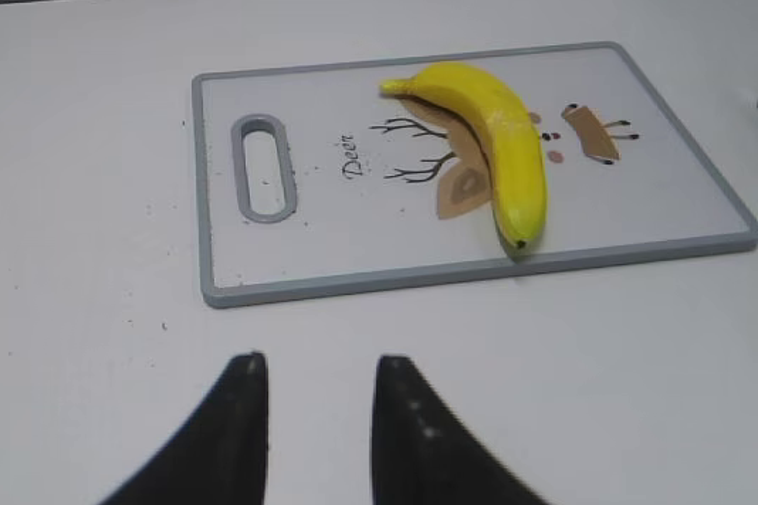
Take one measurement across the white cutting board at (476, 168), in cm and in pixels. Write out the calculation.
Actual size: about 35.2 cm
Endpoints: (197, 191), (699, 151)
Apparent size = sqrt((699 - 197)^2 + (191 - 151)^2) = 504 px
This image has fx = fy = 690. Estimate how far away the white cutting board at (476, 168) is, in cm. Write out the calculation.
Depth = focal length * actual size / apparent size = 690 * 35.2 / 504 = 48.2 cm
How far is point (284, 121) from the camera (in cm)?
51.3
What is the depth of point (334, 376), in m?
0.381
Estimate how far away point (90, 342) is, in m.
0.392
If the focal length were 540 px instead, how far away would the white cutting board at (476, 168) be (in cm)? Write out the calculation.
Depth = focal length * actual size / apparent size = 540 * 35.2 / 504 = 37.7 cm
